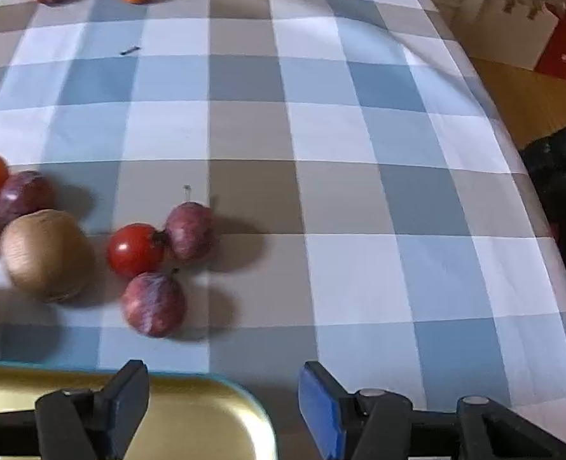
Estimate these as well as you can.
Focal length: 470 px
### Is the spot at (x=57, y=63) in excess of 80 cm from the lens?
nope

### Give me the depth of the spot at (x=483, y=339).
about 29.2 cm

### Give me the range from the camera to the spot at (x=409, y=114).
about 39.8 cm

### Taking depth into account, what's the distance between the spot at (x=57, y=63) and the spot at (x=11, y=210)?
about 18.6 cm

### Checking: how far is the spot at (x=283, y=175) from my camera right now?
about 34.0 cm

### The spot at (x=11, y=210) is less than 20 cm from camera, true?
nope

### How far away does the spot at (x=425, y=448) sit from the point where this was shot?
about 8.6 cm

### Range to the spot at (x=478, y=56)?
about 178.9 cm

